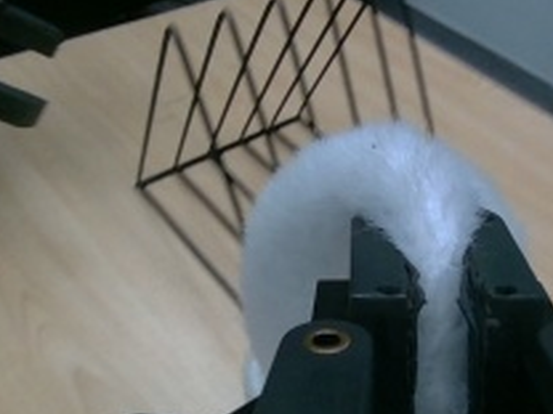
Measure how much further back point (426,279) is relative to point (315,348). Answer: 0.9 inches.
I need to know if point (33,208) is closer than 9 inches to the camera. Answer: No.
How far away from the viewer does point (514,91) sit? Answer: 62.0 inches.
Compared with point (35,256), is point (344,22) farther from the camera? Answer: Yes.
please estimate depth for point (195,173) Answer: 19.0 inches.
